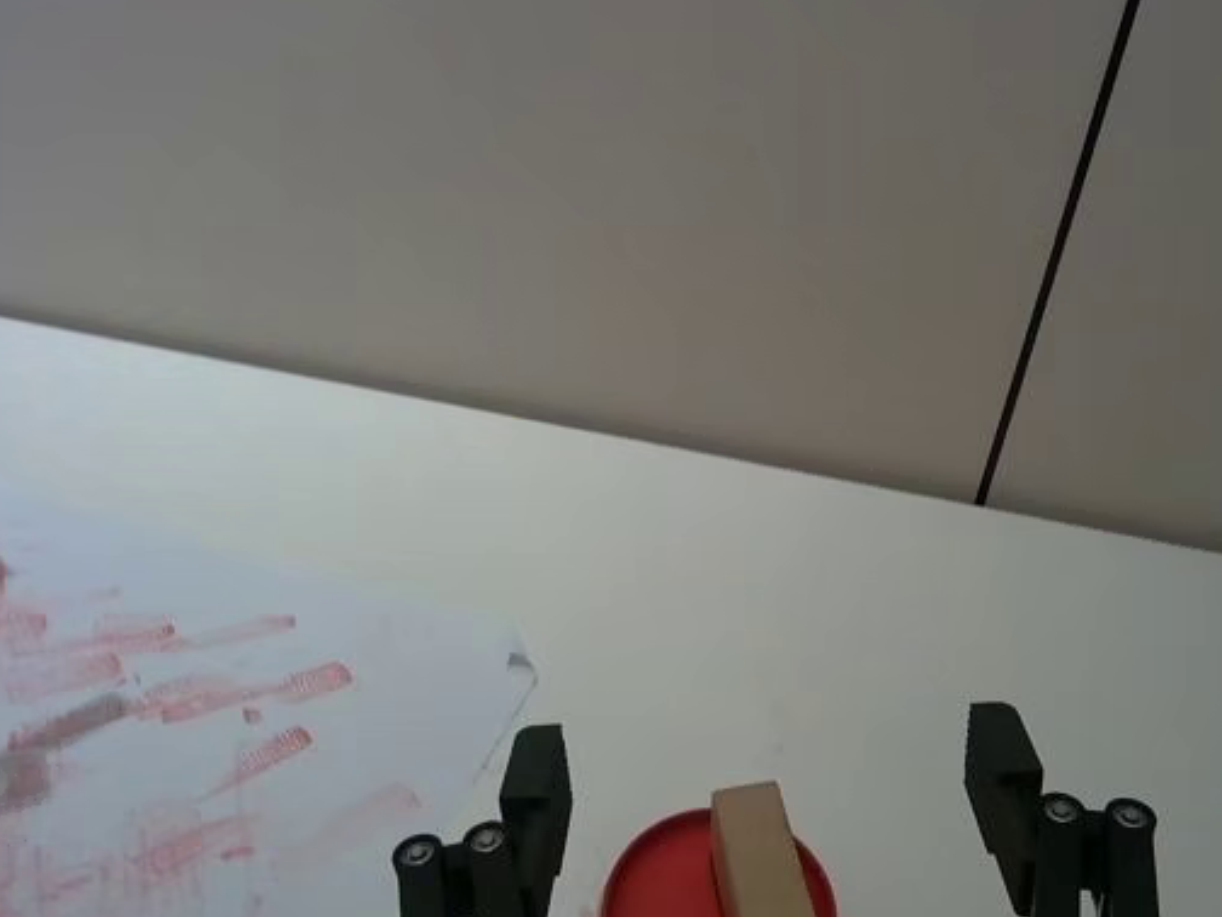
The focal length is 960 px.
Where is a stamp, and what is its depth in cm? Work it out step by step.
Pixel: (750, 864)
Endpoints: (717, 875), (798, 856)
Size in the image = sqrt((798 - 717)^2 + (875 - 856)^2) = 83 px
Real size ≈ 2.2 cm
Depth = focal length * real size / size in the image = 960 * 2.2 / 83 = 25.4 cm
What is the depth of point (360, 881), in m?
0.26
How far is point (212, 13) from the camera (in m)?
0.40
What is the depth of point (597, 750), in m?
0.31
